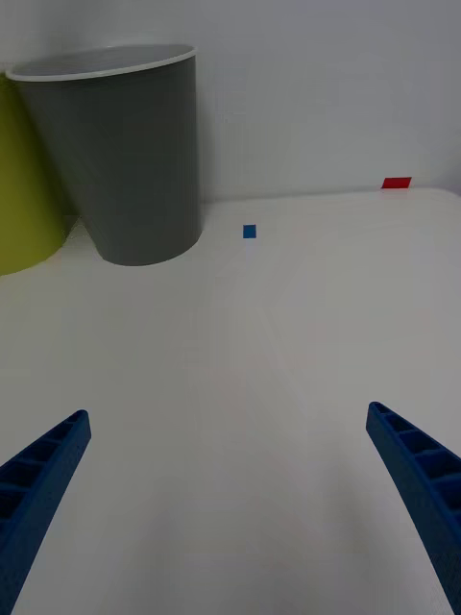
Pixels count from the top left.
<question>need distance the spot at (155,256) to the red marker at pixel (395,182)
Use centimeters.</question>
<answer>Roughly 39.8 cm in a straight line.</answer>
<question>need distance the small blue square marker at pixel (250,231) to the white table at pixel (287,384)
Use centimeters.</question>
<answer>Roughly 28.4 cm in a straight line.</answer>
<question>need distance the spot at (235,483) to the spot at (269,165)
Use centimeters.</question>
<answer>Roughly 48.3 cm in a straight line.</answer>
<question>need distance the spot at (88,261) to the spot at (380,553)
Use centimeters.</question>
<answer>Roughly 48.9 cm in a straight line.</answer>
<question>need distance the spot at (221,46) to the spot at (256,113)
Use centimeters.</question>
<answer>Roughly 9.6 cm in a straight line.</answer>
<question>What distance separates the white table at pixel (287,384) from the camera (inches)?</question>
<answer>Estimated at 13.6 in.</answer>
